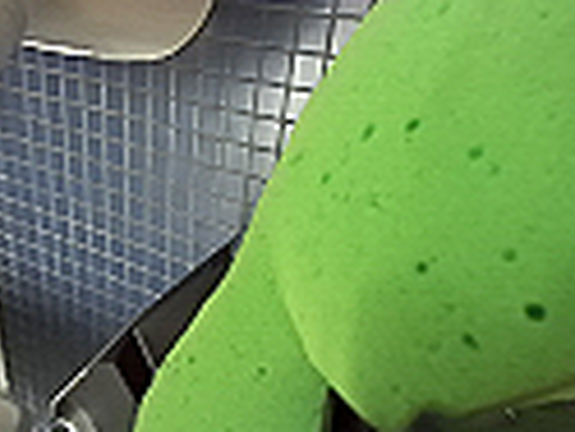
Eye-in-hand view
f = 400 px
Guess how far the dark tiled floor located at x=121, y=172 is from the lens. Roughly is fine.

Estimated at 801 millimetres.

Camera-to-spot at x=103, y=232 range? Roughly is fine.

871 millimetres, roughly.

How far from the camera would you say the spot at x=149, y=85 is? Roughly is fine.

714 millimetres from the camera.

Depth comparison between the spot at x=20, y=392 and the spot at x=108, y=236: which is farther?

The spot at x=20, y=392 is further away.

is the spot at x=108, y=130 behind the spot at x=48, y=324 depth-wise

No.

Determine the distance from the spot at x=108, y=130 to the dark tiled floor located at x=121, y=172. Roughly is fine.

Somewhere around 82 millimetres.

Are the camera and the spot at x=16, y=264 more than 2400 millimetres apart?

No.

